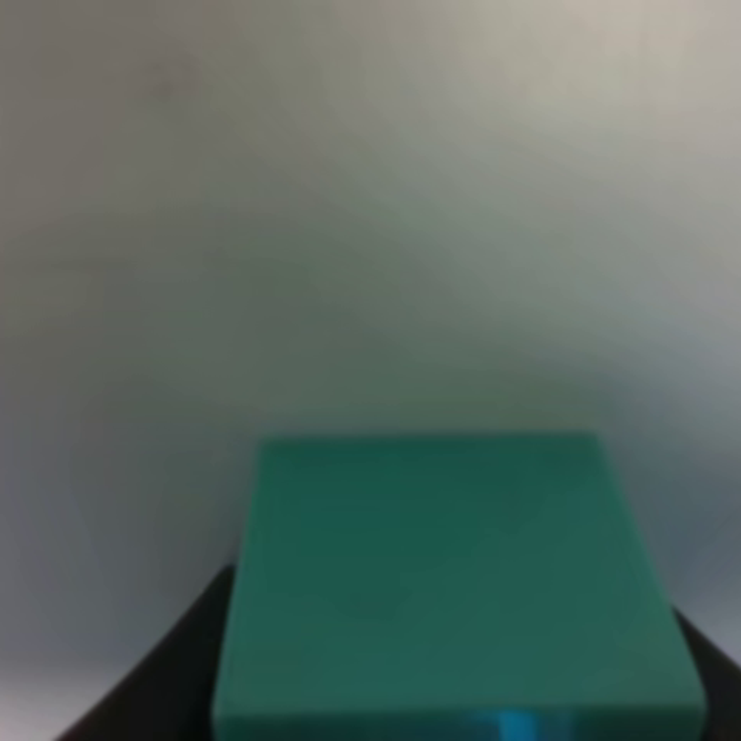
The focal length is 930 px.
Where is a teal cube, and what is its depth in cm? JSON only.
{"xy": [439, 587], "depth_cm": 9.4}
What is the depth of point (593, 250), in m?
0.104
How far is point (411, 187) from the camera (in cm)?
9.9
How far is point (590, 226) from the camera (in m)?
0.102
